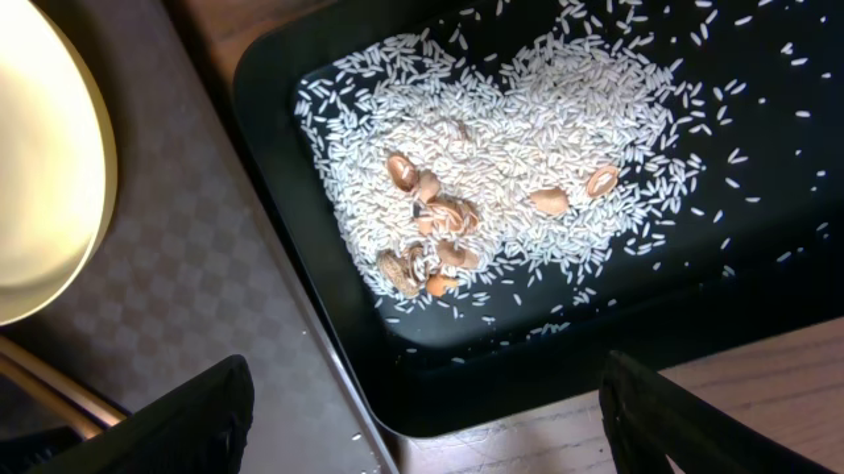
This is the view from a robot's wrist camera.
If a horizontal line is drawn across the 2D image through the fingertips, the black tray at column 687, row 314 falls above it.
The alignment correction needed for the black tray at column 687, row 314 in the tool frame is 132 millimeters to the right and 51 millimeters down.
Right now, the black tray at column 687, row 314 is 175 millimeters from the gripper tips.
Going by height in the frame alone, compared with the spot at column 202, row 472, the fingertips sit higher.
